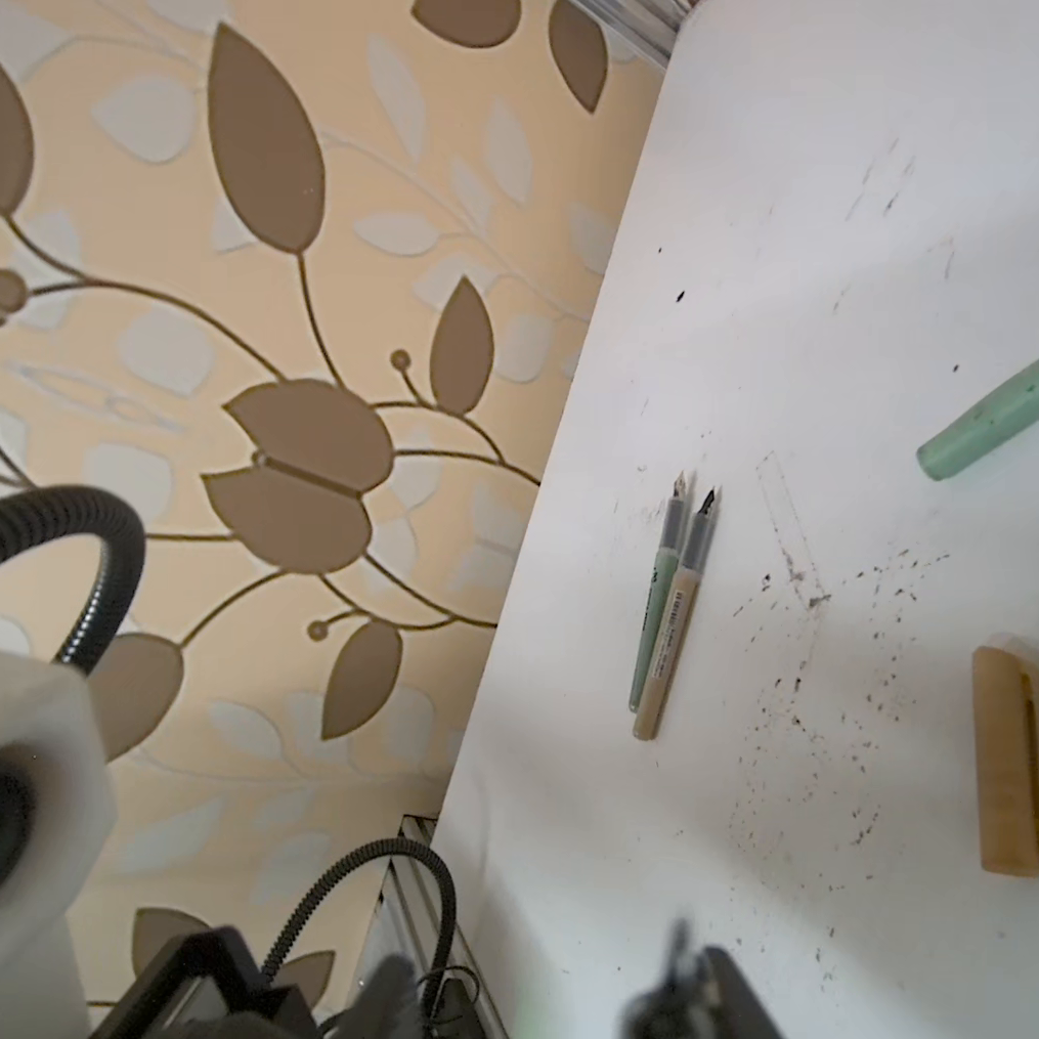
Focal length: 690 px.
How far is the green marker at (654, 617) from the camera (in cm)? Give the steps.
Actual span ≈ 11.8 cm
Edges: (635, 711), (684, 475)
Span in pixels = √((684 − 635)² + (711 − 475)²) = 241 px
Depth = focal length × actual span ÷ span in pixels = 690 × 11.8 ÷ 241 = 33.8 cm
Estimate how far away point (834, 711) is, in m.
0.246
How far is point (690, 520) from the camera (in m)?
0.355
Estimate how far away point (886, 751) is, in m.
0.224
